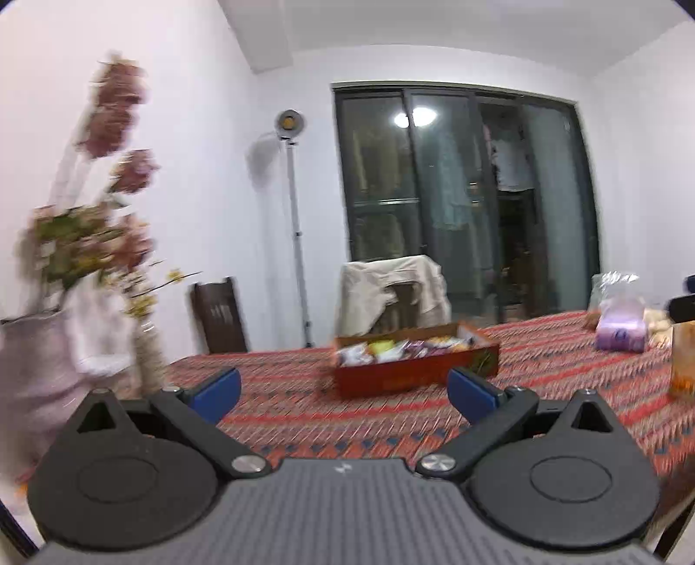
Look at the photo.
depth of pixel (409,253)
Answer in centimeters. 240.7 centimeters.
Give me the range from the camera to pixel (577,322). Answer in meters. 0.808 meters.
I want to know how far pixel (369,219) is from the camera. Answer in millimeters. 2384 millimeters.
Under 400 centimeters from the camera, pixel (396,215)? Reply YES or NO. YES.
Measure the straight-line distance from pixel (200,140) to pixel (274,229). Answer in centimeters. 102.2 centimeters.
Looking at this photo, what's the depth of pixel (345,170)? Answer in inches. 89.6 inches.
